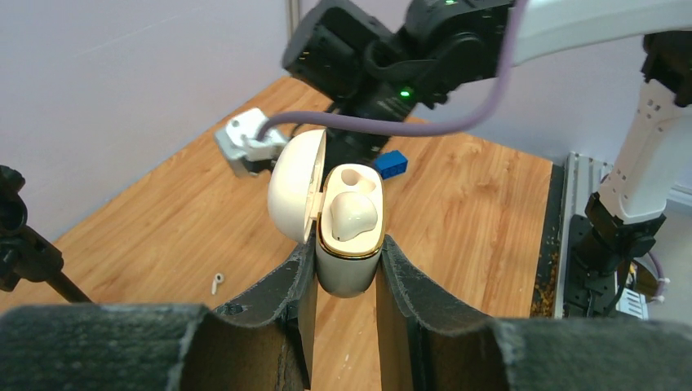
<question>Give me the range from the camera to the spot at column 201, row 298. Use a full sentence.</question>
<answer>In this image, the depth of the spot at column 201, row 298 is roughly 504 millimetres.</answer>
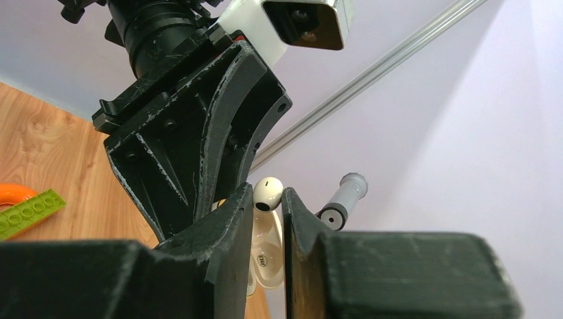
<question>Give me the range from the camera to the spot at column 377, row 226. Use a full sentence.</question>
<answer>In this image, the depth of the spot at column 377, row 226 is roughly 623 millimetres.</answer>
